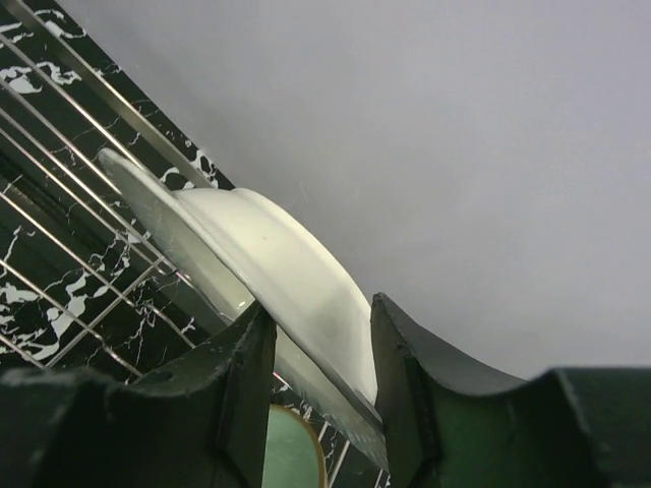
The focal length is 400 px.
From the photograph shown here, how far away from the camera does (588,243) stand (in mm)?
262

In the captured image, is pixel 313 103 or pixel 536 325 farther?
pixel 536 325

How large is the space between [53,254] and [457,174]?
287 mm

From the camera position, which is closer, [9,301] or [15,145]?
[9,301]

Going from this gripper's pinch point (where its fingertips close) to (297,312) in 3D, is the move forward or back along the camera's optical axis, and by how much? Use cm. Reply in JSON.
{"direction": "back", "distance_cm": 2.4}

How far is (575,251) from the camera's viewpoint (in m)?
0.270

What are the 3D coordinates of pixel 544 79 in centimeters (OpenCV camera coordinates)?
(11.6, -9.1, 21.3)

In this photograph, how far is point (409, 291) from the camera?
37.6cm

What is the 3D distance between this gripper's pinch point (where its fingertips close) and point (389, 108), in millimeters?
167

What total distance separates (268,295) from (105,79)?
32.4 centimetres

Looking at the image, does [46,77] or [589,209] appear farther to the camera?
[46,77]

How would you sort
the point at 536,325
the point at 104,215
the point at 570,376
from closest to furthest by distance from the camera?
the point at 570,376, the point at 104,215, the point at 536,325

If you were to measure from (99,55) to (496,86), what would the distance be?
32.8 centimetres

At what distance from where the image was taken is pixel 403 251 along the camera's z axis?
0.346 metres

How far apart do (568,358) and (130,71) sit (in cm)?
45.8

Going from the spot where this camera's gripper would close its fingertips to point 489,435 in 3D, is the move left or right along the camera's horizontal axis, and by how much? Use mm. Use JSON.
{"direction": "right", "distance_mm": 21}

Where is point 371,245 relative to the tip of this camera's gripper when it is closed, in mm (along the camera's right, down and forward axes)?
(40, -22, 210)

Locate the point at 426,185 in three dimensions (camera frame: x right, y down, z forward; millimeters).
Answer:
(71, -46, 292)

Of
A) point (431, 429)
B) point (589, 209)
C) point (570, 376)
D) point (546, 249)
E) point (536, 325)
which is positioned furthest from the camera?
point (536, 325)

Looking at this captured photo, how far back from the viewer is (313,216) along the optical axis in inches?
14.47

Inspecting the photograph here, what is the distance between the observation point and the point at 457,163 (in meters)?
0.269

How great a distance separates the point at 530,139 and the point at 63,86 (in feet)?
1.146

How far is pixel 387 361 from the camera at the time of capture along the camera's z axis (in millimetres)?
109

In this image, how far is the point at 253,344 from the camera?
0.315ft

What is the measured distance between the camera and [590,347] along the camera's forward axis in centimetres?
31.9

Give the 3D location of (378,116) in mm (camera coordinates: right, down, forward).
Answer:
(34, -90, 273)

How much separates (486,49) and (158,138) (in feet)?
0.905
